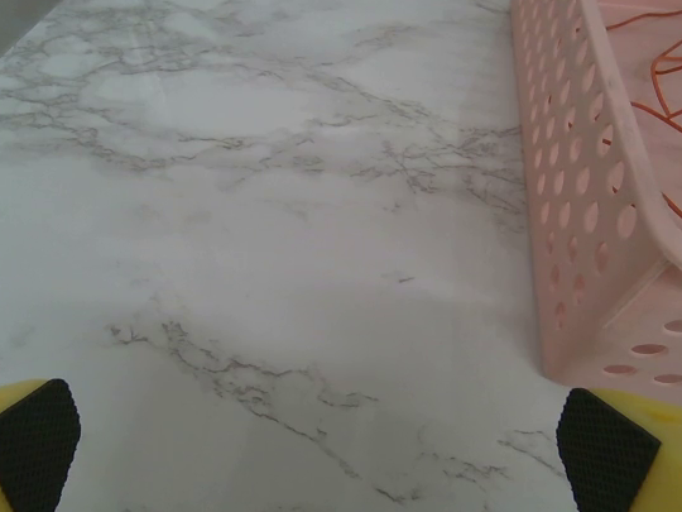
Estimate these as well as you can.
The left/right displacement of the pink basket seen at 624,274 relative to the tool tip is 0.073 m right.
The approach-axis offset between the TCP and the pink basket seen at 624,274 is 0.033 m.
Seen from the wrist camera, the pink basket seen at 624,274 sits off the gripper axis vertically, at 0.012 m up.
